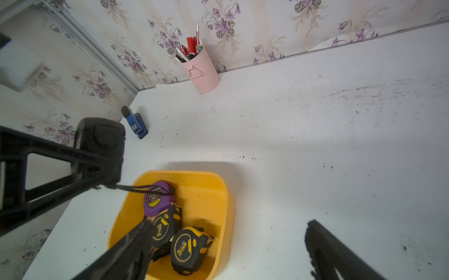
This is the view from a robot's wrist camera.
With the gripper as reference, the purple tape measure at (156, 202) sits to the left.
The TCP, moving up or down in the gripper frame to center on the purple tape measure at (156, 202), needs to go 181 mm down.
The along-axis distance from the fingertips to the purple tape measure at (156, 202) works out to 185 mm.
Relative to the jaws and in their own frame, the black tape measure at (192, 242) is 58 mm left, 178 mm down and 103 mm forward.
